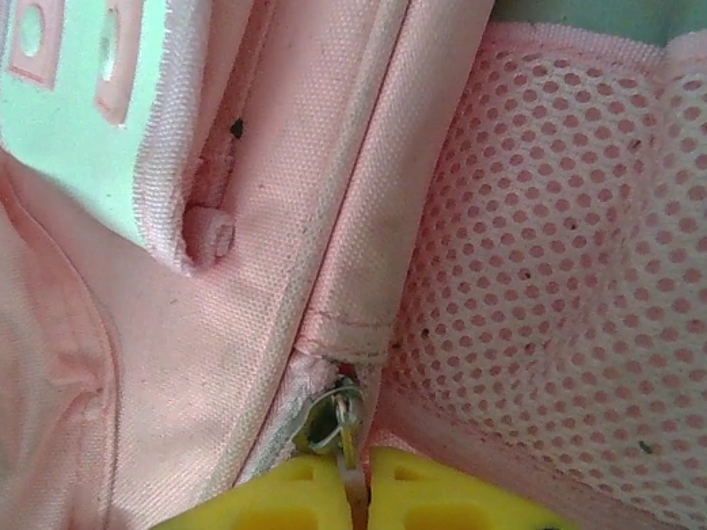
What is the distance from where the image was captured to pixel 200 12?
0.09m

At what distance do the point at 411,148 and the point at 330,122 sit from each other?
14 mm

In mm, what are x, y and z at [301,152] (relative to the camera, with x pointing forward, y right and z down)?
(91, -9, -19)

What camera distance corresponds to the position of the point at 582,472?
3.49 inches

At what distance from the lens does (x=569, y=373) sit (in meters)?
0.09

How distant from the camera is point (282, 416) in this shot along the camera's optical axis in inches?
3.64

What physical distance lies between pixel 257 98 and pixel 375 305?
0.04 metres

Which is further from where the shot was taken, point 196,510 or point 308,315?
point 308,315

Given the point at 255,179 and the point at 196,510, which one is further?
the point at 255,179

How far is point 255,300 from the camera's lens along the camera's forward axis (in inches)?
3.75

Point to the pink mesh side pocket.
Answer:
(596, 254)

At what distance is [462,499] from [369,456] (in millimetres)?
18

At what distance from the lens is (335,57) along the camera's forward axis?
86 millimetres

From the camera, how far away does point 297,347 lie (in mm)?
91

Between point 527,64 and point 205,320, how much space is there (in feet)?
0.24

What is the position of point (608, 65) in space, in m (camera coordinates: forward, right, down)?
(0.080, 0.038, -0.030)

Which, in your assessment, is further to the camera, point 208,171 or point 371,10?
point 208,171

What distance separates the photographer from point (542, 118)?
8.8 cm
